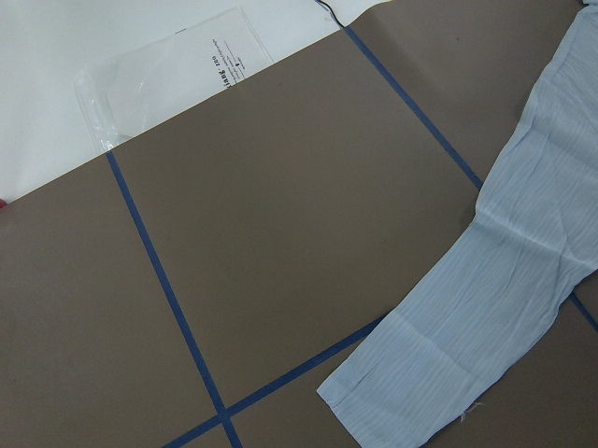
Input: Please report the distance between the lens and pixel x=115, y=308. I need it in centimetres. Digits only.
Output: 53.9
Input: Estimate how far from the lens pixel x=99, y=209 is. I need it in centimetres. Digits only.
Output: 59.3
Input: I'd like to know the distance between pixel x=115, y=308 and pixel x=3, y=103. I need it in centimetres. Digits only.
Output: 55.6
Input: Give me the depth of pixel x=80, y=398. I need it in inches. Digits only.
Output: 19.8
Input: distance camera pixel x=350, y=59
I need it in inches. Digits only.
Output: 25.1
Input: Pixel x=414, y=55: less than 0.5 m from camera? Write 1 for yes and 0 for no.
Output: 0
